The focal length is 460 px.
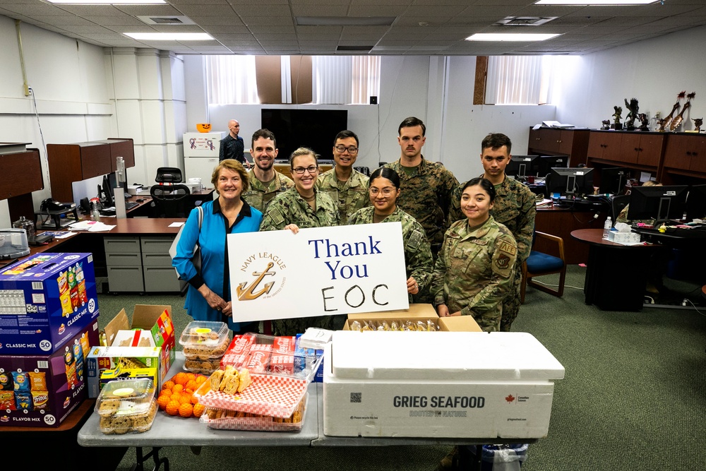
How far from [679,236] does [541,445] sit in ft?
9.52

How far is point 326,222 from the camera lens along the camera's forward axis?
266 centimetres

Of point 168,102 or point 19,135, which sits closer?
point 19,135

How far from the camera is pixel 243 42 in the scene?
7.06m

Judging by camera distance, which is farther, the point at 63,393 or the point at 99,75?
the point at 99,75

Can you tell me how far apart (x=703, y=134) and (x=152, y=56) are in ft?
27.5

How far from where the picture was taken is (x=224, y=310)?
2502 millimetres

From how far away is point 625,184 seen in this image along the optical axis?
653 cm

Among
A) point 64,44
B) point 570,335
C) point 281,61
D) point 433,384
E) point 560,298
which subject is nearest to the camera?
point 433,384

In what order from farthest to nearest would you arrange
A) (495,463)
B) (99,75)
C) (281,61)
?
1. (281,61)
2. (99,75)
3. (495,463)

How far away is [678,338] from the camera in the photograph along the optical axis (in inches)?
162

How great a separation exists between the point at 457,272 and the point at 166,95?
778 centimetres

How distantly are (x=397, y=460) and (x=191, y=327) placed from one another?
1.39m

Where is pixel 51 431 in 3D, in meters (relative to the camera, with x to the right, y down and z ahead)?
(-1.09, 0.71, 1.65)

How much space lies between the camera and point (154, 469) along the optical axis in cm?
220

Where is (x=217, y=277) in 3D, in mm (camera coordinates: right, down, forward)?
(-758, 232, 2547)

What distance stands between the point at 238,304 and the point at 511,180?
2.07 m

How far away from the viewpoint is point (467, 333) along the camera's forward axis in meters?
1.79

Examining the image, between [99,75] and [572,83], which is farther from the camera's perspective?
[572,83]

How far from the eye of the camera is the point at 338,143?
10.4 ft

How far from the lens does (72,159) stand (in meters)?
5.29

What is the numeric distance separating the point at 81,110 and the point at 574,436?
741 cm

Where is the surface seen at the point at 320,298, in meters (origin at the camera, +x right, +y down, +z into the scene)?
(-0.16, 0.30, 2.22)
